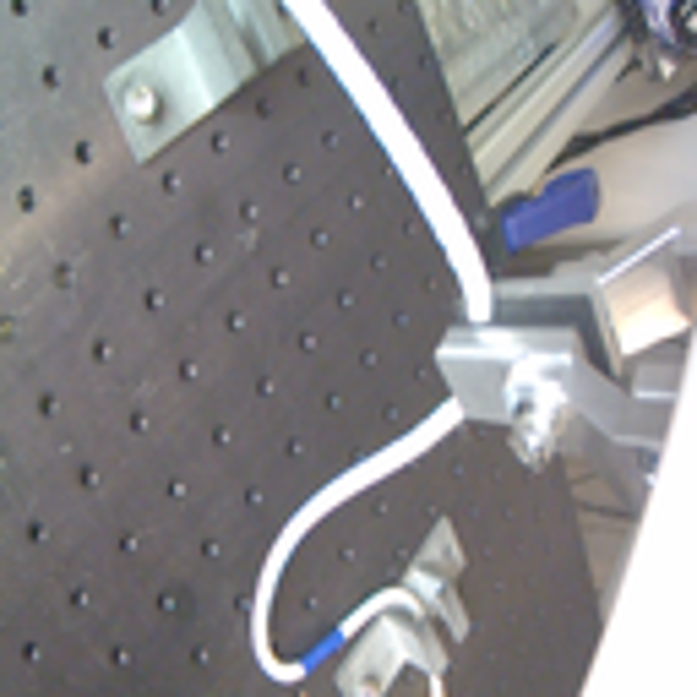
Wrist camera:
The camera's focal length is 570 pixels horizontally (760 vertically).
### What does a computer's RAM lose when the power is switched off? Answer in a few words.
The data stored in it.

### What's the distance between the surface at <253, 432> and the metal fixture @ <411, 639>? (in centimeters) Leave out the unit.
12

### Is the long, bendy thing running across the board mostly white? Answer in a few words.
Yes, mostly white.

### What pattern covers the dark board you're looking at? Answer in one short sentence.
It has a regular grid of small round holes.

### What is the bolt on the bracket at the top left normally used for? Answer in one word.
Fastening

